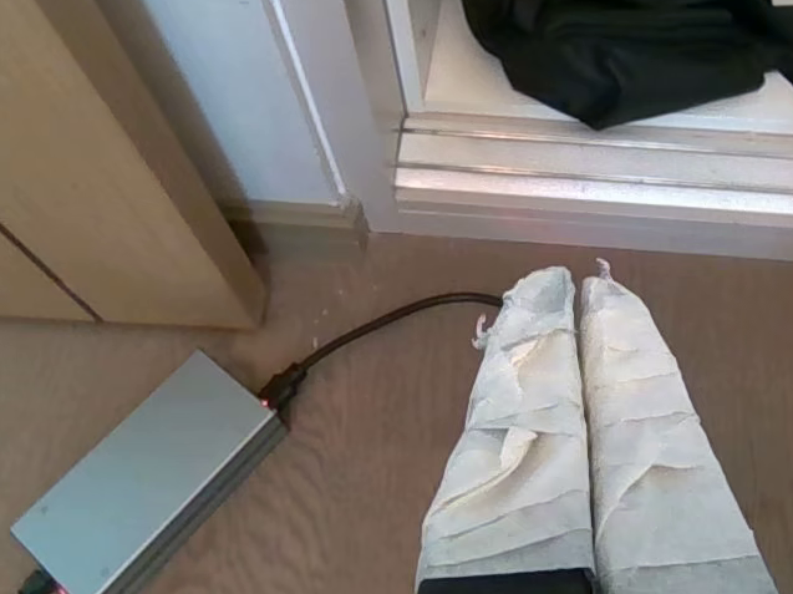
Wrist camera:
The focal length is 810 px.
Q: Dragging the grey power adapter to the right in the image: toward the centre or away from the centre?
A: toward the centre
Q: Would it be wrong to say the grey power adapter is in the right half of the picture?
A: yes
